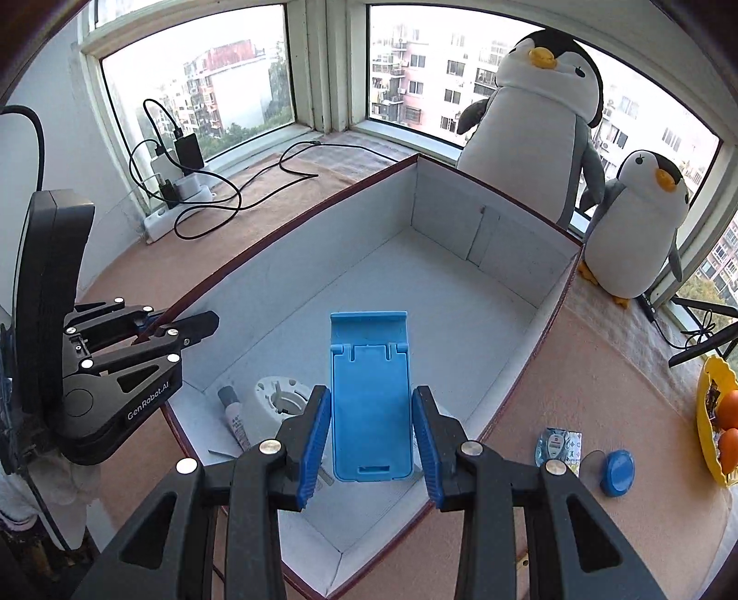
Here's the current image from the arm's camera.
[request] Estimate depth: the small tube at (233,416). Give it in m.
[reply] Maybe 0.196 m.
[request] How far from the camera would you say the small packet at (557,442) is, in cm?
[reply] I'd say 18.5 cm.
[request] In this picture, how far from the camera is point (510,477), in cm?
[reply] Roughly 6.7 cm from the viewpoint.
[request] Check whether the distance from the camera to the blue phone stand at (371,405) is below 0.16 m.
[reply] Yes
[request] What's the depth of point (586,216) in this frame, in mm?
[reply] 351 mm, roughly.
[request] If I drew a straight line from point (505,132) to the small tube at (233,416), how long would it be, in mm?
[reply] ~408 mm
